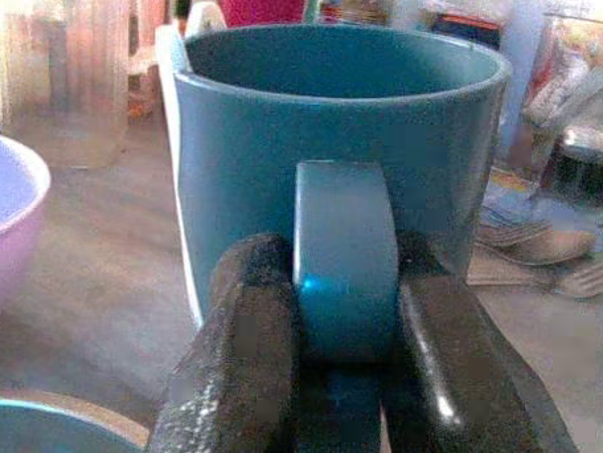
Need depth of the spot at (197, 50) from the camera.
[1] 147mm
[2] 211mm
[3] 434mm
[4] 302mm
1
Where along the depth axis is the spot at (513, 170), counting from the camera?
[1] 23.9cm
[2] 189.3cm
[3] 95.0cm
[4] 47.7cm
4
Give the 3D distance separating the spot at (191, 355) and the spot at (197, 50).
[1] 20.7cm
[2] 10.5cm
2
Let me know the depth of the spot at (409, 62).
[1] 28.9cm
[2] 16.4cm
2
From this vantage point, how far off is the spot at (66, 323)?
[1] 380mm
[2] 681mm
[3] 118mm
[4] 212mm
4
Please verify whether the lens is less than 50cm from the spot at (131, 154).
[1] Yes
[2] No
1
